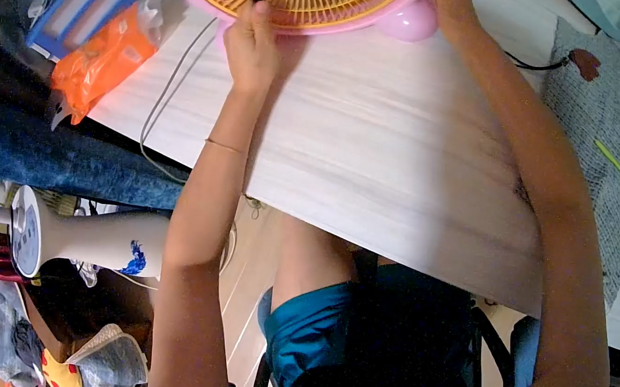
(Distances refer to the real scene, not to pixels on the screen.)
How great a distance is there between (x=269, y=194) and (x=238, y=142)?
0.070m

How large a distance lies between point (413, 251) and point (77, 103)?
0.607 meters

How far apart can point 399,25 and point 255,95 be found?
0.704 ft

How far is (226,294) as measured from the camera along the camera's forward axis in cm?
118.3

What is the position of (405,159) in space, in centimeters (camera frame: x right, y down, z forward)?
(10.7, -3.7, 30.6)

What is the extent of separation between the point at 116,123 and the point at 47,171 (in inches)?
10.34

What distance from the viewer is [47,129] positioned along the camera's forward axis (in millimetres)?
433

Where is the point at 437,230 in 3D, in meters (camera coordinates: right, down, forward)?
(0.137, 0.039, 0.284)

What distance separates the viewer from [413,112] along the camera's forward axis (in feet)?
1.029

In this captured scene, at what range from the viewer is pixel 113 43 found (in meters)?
0.356

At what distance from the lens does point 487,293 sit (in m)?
0.264

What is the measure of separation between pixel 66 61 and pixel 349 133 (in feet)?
1.903

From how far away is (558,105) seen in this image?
0.261 meters

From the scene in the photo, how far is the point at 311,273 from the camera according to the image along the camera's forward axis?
0.544 m

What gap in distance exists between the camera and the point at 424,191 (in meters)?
0.295

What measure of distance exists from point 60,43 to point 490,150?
2.633ft

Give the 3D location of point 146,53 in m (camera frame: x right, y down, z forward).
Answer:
(-0.290, -0.253, 0.406)

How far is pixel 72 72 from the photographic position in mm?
375
